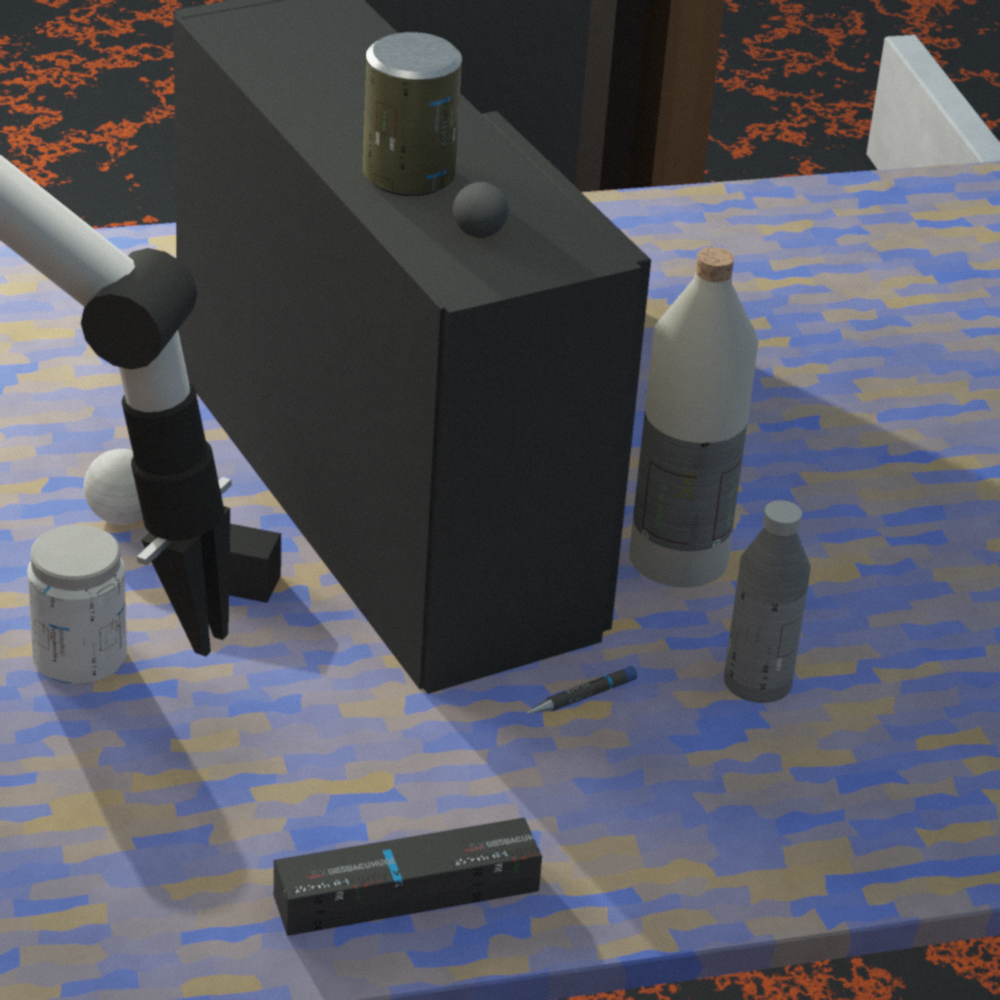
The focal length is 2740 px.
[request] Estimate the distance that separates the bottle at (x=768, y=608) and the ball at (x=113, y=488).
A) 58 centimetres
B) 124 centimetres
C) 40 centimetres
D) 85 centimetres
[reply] A) 58 centimetres
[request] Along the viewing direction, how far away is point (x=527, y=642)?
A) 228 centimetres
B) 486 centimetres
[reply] A) 228 centimetres
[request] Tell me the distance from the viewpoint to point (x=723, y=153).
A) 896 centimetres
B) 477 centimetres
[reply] B) 477 centimetres
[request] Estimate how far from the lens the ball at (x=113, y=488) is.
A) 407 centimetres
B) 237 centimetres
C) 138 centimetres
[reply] B) 237 centimetres
